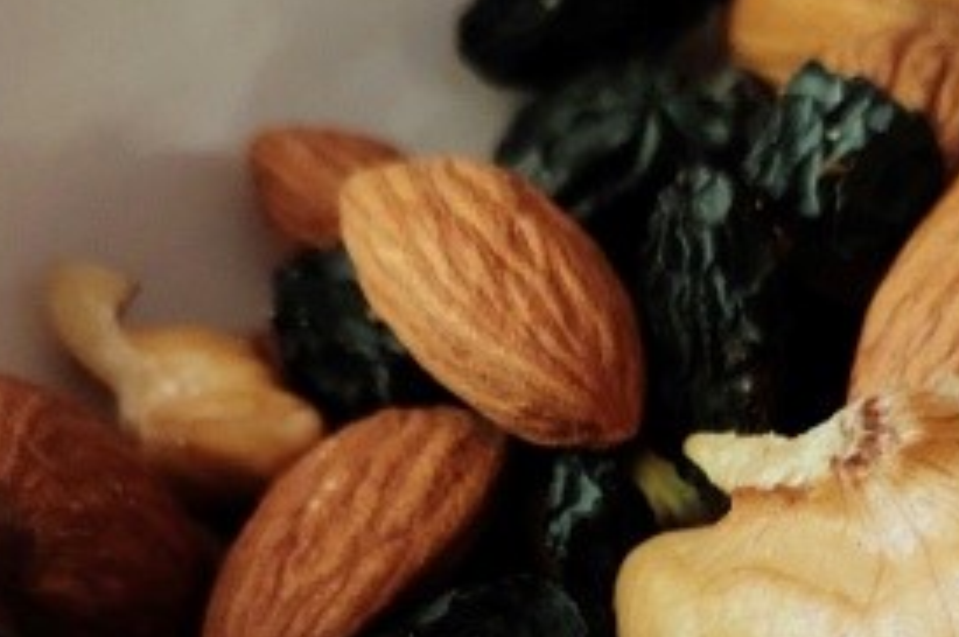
The walnut at (932, 572) to the raisin at (708, 309), how far? Roughly is fine. Tell me briefly. About 0.02 m.
width check, the raisin at (708, 309) vs 0.02 m: is it wider
Return a boolean. False
